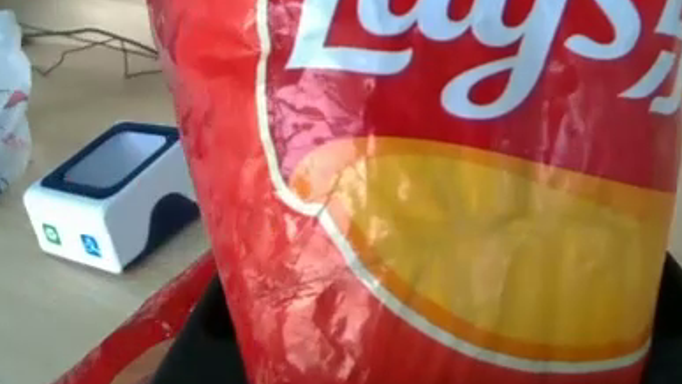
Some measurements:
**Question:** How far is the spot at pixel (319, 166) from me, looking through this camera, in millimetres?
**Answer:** around 62 millimetres

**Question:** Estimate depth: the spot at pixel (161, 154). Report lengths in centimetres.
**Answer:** around 43.5 centimetres

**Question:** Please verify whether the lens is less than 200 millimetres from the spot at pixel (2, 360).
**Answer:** no

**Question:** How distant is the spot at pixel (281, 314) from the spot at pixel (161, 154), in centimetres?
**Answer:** around 39.0 centimetres

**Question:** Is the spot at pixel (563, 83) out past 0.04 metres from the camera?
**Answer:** yes

